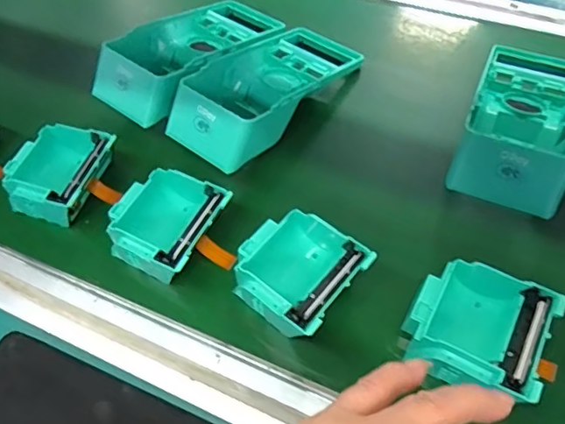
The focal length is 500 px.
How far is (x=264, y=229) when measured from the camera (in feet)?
1.18

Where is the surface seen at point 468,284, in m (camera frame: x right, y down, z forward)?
(0.122, 0.047, 0.329)

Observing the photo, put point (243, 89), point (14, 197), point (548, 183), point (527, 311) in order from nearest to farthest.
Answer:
point (527, 311)
point (548, 183)
point (14, 197)
point (243, 89)

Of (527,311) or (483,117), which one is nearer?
(527,311)

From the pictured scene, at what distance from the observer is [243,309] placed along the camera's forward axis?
1.179 ft

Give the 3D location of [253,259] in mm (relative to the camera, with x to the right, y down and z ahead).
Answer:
(-20, 33, 347)

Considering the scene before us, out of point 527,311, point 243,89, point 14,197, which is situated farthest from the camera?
point 243,89

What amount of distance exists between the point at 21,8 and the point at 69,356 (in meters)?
0.56

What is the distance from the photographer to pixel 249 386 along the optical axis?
322 mm

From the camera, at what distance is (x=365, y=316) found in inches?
14.06

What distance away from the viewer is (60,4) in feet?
2.40

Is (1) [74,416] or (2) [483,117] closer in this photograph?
(1) [74,416]

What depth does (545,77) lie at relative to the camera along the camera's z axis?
0.44 m

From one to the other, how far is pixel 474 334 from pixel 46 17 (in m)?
0.71

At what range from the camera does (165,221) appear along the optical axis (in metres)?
0.39

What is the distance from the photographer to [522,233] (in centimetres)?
39.0

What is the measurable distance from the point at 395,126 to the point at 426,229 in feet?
0.37

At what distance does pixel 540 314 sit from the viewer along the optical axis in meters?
0.31

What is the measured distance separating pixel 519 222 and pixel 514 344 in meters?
0.12

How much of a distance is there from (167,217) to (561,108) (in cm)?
33.6

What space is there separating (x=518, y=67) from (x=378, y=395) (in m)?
0.34

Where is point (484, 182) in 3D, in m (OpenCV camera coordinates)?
(0.149, -0.022, 0.370)
